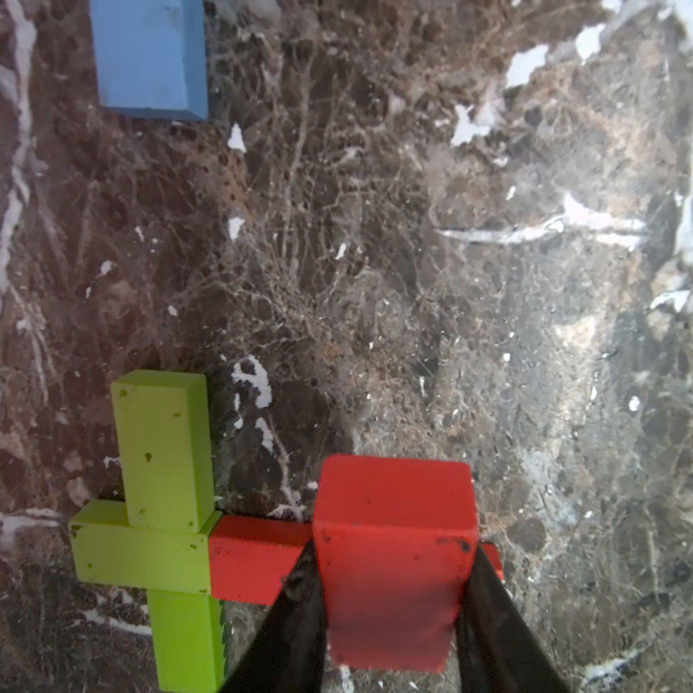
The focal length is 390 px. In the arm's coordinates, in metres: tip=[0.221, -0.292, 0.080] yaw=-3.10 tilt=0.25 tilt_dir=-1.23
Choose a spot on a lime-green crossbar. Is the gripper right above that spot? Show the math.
Lime-green crossbar: at (165, 444)
Going straight down, the gripper lands at: (391, 555)
Error right in the image ≈ -0.091 m
Error up in the image ≈ -0.001 m
Image right, in the arm's axes = (cos(yaw), sin(yaw)) = (cos(-3.10), sin(-3.10)) = (-0.999, -0.042)
Image up, in the arm's axes = (-sin(yaw), cos(yaw)) = (0.042, -0.999)
Move = error right · image right + error up · image up = -0.091 · (-0.999, -0.042) + (-0.001) · (0.042, -0.999) = (0.091, 0.005) m
New position = tip + move = (0.221, -0.292) + (0.091, 0.005) = (0.312, -0.287) m
Distance to move = √(0.091² + 0.005²) = 0.091 m
Lined up (within 0.02 m)? 0.091 ≥ 0.02, so no
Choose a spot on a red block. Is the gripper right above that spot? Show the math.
Red block: at (388, 492)
Going straight down, the gripper lands at: (391, 555)
Error right in the image ≈ 0.001 m
Error up in the image ≈ 0.025 m
Image right, in the arm's axes = (cos(yaw), sin(yaw)) = (cos(-3.10), sin(-3.10)) = (-0.999, -0.042)
Image up, in the arm's axes = (-sin(yaw), cos(yaw)) = (0.042, -0.999)
Move = error right · image right + error up · image up = 0.001 · (-0.999, -0.042) + 0.025 · (0.042, -0.999) = (0.000, -0.025) m
New position = tip + move = (0.221, -0.292) + (0.000, -0.025) = (0.221, -0.317) m
Distance to move = √(0.000² + (-0.025)²) = 0.025 m
Lined up (within 0.02 m)? 0.025 ≥ 0.02, so no
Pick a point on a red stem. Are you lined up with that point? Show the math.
Red stem: at (253, 558)
Going straight down, the gripper lands at: (391, 555)
Error right in the image ≈ -0.061 m
Error up in the image ≈ -0.050 m
Image right, in the arm's axes = (cos(yaw), sin(yaw)) = (cos(-3.10), sin(-3.10)) = (-0.999, -0.042)
Image up, in the arm's axes = (-sin(yaw), cos(yaw)) = (0.042, -0.999)
Move = error right · image right + error up · image up = -0.061 · (-0.999, -0.042) + (-0.050) · (0.042, -0.999) = (0.059, 0.053) m
New position = tip + move = (0.221, -0.292) + (0.059, 0.053) = (0.280, -0.239) m
Distance to move = √(0.059² + 0.053²) = 0.079 m
Lined up (within 0.02 m)? 0.079 ≥ 0.02, so no
